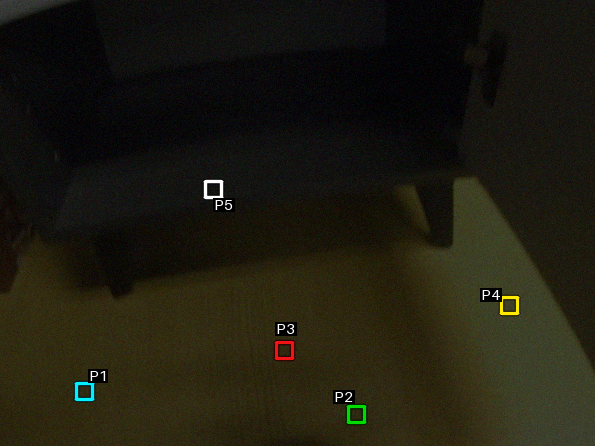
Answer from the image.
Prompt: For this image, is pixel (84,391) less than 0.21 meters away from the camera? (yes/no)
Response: No

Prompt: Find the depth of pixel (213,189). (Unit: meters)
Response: 0.366 meters

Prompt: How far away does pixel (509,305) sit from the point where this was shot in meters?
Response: 0.356 meters

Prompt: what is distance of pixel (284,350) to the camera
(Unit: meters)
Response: 0.344 meters

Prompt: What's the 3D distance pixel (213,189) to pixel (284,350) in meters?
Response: 0.156 meters

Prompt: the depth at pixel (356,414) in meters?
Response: 0.296 meters

